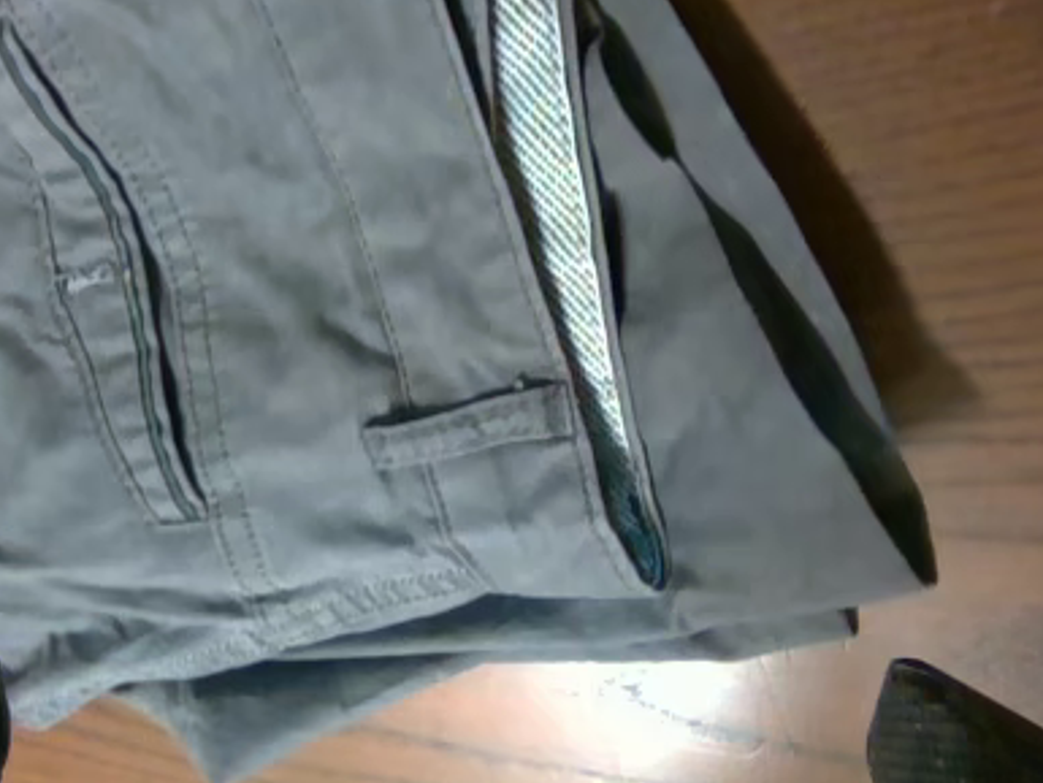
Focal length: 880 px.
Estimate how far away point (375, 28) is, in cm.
17.6
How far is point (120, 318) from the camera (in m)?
0.227
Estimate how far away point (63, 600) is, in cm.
26.4
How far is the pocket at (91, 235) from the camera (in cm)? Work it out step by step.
Real size ≈ 12.5 cm
Endpoints: (25, 44), (190, 517)
Apparent size = √((190 − 25)² + (517 − 44)²) = 501 px
Distance = focal length × real size / apparent size = 880 × 12.5 / 501 = 22.0 cm
